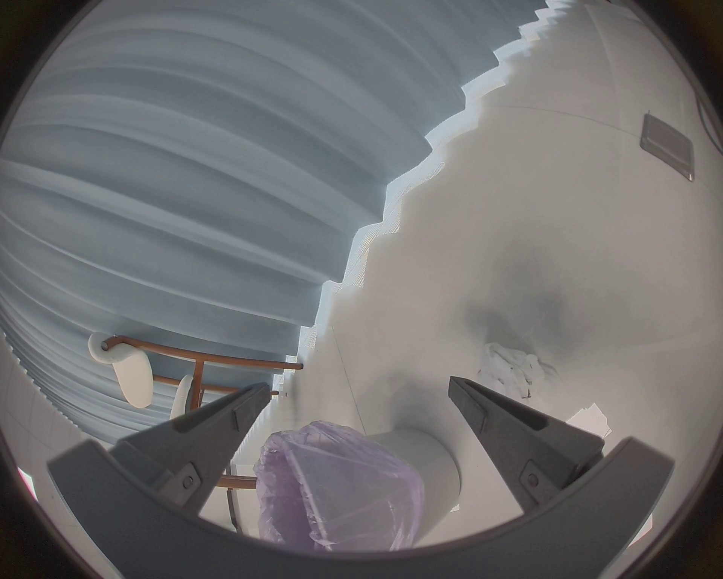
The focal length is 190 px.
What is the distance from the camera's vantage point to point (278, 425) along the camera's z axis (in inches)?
32.89

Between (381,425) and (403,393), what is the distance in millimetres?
101

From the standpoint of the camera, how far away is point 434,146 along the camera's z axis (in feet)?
1.572

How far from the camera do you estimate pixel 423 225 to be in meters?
0.453

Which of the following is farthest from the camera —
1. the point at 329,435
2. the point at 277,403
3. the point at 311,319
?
the point at 277,403

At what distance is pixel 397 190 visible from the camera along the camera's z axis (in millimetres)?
566

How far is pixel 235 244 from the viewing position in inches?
17.41

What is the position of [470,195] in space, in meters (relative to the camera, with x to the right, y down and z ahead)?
(0.235, -0.203, 0.356)

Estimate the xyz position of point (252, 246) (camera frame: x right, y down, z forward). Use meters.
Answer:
(-0.283, -0.113, 0.456)

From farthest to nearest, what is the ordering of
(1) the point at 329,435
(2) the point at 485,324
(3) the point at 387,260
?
(3) the point at 387,260 → (2) the point at 485,324 → (1) the point at 329,435

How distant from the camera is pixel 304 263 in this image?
541 millimetres

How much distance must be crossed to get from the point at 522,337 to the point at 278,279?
663 mm

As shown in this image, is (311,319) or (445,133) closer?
(445,133)

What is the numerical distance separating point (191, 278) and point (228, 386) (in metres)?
0.629

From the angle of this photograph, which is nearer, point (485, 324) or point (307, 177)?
point (485, 324)

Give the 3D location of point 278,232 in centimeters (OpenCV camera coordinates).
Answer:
(-22.7, -15.7, 49.3)

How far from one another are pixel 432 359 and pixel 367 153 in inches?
21.06

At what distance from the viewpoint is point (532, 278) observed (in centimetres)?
23.1

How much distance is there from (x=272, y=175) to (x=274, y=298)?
38.1cm

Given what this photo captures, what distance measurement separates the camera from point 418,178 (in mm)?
509

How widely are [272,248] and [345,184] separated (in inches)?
10.13

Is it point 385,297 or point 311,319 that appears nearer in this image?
point 385,297

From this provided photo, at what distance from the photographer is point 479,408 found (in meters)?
0.065
